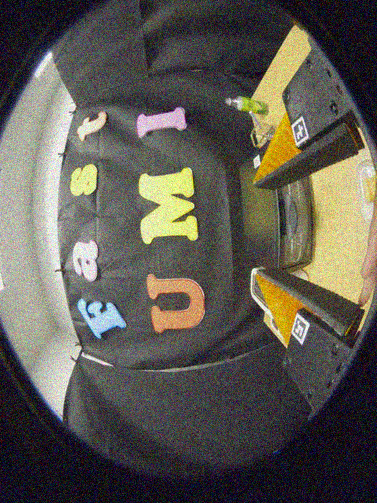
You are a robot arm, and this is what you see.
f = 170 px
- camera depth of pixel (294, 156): 6.7 cm
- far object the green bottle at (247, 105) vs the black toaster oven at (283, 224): the green bottle
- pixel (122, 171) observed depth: 75.5 cm
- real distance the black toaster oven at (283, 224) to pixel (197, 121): 71.1 cm
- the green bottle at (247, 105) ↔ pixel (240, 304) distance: 85.9 cm
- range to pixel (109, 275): 81.5 cm
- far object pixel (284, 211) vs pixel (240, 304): pixel (240, 304)
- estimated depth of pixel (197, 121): 67.6 cm
